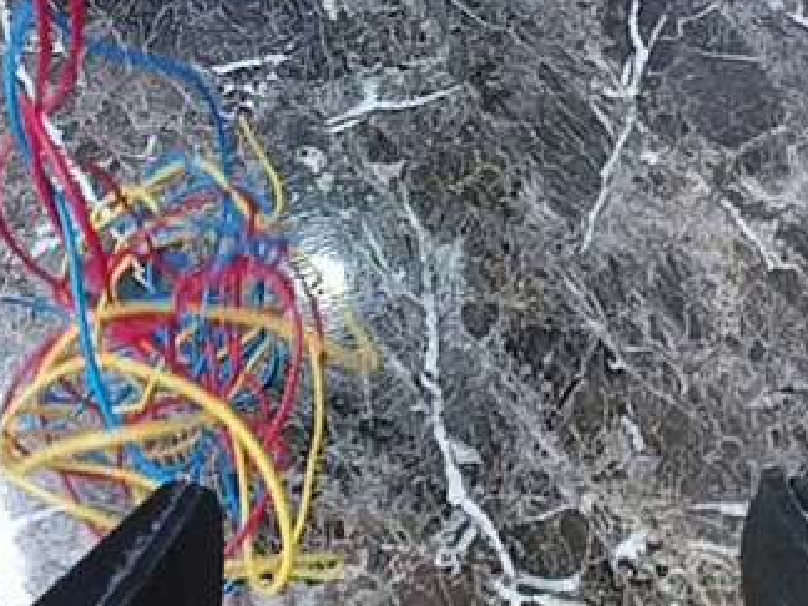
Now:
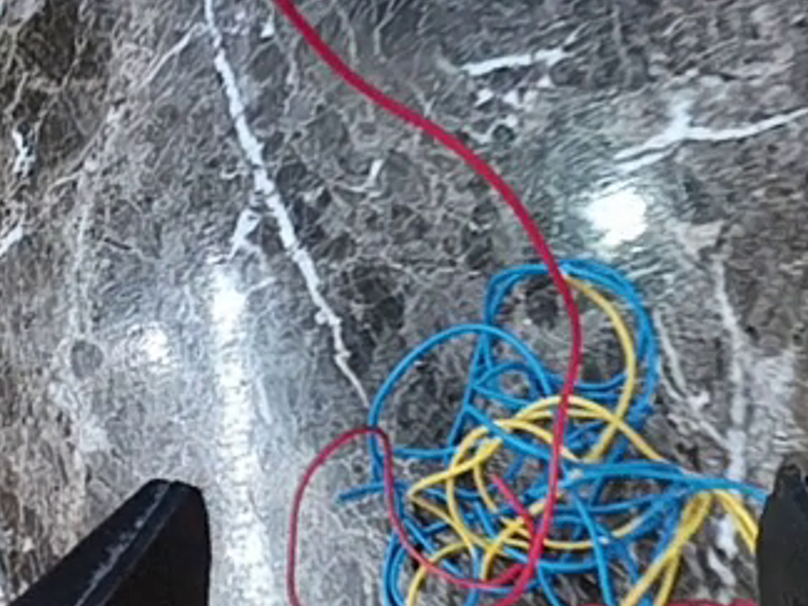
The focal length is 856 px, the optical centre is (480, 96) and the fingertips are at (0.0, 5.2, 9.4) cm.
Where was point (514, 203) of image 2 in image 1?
[256, 157]
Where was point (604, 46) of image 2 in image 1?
[314, 50]
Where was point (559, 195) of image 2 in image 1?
[287, 150]
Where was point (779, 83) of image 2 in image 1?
[440, 69]
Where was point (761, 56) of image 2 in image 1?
[427, 52]
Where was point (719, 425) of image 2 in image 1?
[415, 290]
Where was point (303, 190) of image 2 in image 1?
[97, 161]
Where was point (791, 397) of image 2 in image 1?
[463, 269]
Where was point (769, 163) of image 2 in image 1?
[435, 121]
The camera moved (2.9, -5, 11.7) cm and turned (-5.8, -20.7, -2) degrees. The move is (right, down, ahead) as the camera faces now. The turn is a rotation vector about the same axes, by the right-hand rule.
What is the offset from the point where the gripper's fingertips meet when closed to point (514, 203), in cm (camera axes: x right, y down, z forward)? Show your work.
Match in image 1: (256, 157)
Lens distortion: small
With the camera's turn undone = (256, 157) rotated by (5.8, 20.7, 2) degrees = (570, 67)
Parallax in y = 67 - 203 = -136 px
Pixels from centre = 67 - 96 = -29 px
Depth = (focal length * move down - pixels from centre * move ahead) / parallax = (856 * (-5) - (-29) * 11.7) / (-136) = (-4280 - (-339.3)) / (-136) = -3940.7 / (-136) = 29.0 cm
Right of the camera = (x - centre x) * depth / focal length = (514 - 480) * 29.0 / 856 = 1.2 cm
Down from the camera = (y - centre y) * depth / focal length = (203 - 96) * 29.0 / 856 = 3.6 cm
Offset = (right, down, depth) - fingertips = (1.2, 3.6, 29.0) - (0.0, 5.2, 9.4) = (1.2, -1.6, 19.6) cm
Between the fingers? no
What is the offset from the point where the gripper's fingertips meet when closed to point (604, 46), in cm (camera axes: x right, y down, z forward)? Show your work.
Match in image 1: (314, 50)
Lens distortion: small
With the camera's turn undone = (314, 50) rotated by (5.8, 20.7, 2) degrees = (630, -39)
Parallax in y = -39 - 46 = -85 px
Pixels from centre = -39 - 96 = -135 px
Depth = (focal length * move down - pixels from centre * move ahead) / parallax = (856 * (-5) - (-135) * 11.7) / (-85) = (-4280 - (-1579.5)) / (-85) = -2700.5 / (-85) = 31.8 cm
Right of the camera = (x - centre x) * depth / focal length = (604 - 480) * 31.8 / 856 = 4.6 cm
Down from the camera = (y - centre y) * depth / focal length = (46 - 96) * 31.8 / 856 = -1.9 cm
Offset = (right, down, depth) - fingertips = (4.6, -1.9, 31.8) - (0.0, 5.2, 9.4) = (4.6, -7.1, 22.4) cm
Between the fingers? no
